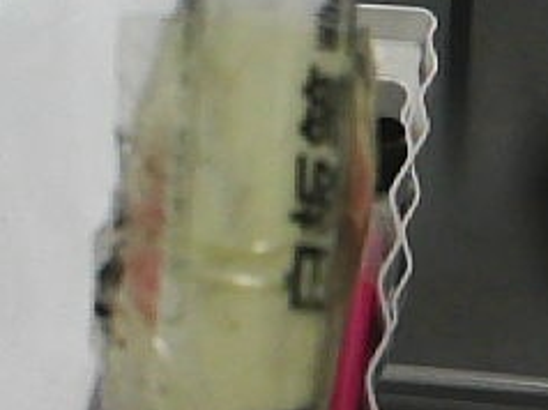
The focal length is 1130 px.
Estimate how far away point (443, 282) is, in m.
1.226
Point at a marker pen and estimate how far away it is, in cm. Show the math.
Position in the image: (238, 148)
Endpoints: (111, 298), (333, 326)
Size in pixels = √((333 - 111)² + (326 - 298)²) = 224 px
Physical size ≈ 1.9 cm
Depth = focal length × physical size / size in pixels = 1130 × 1.9 / 224 = 9.6 cm
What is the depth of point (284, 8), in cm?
8.8
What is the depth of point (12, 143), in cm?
24.4
